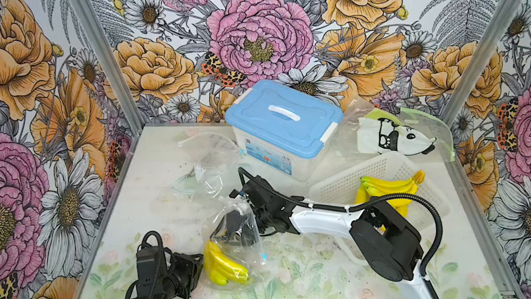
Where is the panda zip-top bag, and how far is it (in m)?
(420, 132), 1.053 m
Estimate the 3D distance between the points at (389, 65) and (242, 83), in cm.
51.1
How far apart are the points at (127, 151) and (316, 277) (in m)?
0.826
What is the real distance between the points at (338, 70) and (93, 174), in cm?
86.0
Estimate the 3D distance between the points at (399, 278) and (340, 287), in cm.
33.5
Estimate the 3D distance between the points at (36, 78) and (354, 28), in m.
0.864
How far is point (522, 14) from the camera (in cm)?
88.2
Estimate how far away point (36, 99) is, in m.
0.748
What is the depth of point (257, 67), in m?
1.100
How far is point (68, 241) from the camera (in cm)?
86.8
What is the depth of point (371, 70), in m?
1.105
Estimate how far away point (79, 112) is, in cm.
91.6
